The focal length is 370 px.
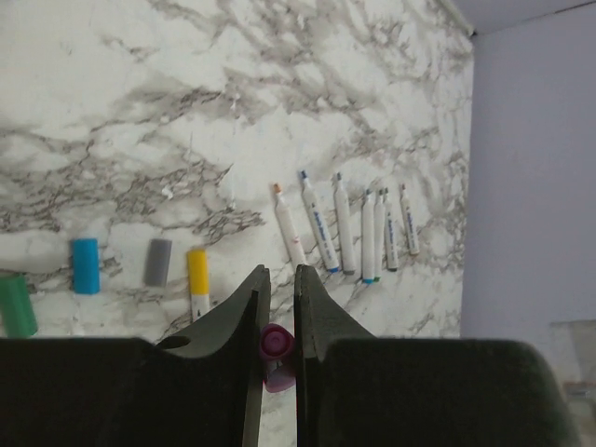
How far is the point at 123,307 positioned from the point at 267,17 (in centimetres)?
24.8

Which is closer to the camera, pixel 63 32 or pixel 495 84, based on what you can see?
pixel 63 32

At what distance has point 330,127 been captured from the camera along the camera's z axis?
370 millimetres

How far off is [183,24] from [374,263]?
313 millimetres

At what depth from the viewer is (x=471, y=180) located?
2.448ft

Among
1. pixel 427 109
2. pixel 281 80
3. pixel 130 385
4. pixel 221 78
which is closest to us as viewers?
pixel 130 385

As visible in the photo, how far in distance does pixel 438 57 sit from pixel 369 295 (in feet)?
1.295

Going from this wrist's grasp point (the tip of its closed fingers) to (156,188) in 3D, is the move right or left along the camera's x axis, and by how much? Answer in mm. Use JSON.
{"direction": "left", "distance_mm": 86}

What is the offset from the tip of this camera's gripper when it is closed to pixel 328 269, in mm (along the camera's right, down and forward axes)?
(35, 24, 226)

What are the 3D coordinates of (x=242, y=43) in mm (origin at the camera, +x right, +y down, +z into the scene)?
(-45, -143, 280)

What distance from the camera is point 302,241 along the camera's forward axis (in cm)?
34.8

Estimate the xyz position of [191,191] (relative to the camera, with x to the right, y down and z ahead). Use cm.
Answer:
(-7.7, -2.6, 25.4)

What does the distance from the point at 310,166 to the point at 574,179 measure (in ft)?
1.829

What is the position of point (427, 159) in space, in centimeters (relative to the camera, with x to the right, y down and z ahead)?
(19.5, -10.6, 56.2)

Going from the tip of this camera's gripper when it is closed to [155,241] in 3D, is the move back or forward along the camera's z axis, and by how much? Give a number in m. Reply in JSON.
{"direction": "forward", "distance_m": 0.083}

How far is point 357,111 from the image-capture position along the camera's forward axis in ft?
1.331

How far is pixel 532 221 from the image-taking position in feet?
2.235

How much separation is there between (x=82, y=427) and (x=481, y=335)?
2.750 feet

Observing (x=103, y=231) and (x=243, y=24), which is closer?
(x=103, y=231)

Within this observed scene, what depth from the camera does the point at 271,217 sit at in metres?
0.315

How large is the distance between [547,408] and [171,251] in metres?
0.241

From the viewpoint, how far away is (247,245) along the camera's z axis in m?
0.296

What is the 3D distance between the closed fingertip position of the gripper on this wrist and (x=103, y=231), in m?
0.126

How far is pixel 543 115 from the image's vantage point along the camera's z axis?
2.194 feet

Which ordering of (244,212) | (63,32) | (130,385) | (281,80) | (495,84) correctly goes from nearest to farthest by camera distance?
(130,385) → (63,32) → (244,212) → (281,80) → (495,84)

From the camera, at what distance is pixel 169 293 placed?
247 mm

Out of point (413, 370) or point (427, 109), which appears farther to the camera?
point (427, 109)
